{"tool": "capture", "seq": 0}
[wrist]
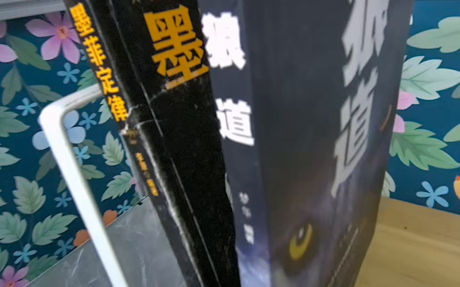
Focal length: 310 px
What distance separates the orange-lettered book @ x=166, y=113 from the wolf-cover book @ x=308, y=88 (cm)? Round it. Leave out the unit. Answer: 5
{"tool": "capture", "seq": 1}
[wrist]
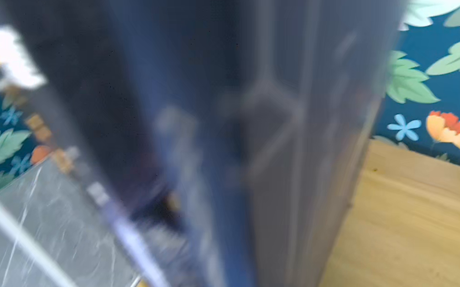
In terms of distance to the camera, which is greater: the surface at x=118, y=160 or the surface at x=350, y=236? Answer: surface at x=350, y=236
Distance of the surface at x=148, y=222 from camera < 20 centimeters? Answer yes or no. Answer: yes
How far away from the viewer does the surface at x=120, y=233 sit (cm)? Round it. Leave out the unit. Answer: 9
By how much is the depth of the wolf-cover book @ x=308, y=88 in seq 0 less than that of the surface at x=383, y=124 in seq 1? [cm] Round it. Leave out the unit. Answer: 26
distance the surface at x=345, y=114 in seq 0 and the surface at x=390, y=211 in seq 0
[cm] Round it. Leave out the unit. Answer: 18
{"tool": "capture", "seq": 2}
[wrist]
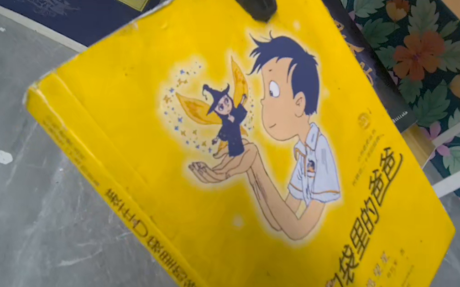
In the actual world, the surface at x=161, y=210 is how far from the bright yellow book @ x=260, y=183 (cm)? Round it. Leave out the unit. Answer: 5
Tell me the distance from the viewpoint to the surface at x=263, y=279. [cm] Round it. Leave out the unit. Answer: 13
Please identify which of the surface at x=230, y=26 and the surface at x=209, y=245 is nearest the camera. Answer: surface at x=209, y=245
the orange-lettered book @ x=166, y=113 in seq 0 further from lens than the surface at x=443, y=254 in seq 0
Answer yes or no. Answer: no
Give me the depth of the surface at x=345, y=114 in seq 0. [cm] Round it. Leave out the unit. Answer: 12
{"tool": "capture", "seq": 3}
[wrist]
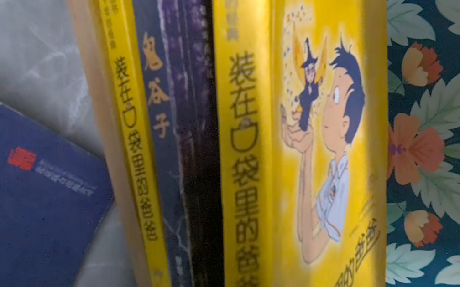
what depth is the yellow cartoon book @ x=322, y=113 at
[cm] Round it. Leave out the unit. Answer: 12
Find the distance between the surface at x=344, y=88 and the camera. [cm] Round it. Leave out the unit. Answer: 14
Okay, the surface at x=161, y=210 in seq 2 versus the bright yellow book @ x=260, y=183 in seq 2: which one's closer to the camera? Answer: surface at x=161, y=210 in seq 2
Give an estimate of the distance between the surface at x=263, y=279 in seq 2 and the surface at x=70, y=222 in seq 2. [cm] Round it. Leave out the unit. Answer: 17
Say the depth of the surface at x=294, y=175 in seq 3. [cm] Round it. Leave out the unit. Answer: 11
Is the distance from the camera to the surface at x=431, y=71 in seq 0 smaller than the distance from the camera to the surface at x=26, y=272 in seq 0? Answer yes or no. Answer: yes
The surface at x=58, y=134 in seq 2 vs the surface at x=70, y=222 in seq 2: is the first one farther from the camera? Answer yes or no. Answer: no
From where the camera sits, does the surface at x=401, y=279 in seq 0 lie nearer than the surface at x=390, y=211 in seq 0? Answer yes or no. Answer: yes
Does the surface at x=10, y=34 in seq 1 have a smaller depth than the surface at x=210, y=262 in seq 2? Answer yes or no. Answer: yes
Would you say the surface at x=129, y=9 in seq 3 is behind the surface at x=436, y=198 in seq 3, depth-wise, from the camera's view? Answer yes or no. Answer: no
